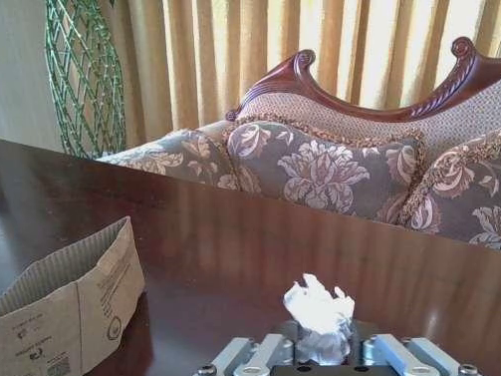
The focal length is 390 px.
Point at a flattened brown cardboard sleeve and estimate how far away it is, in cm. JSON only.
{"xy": [65, 306], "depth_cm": 17.6}
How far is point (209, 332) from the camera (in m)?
0.233
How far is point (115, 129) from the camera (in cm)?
195.4
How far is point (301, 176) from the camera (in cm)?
134.7
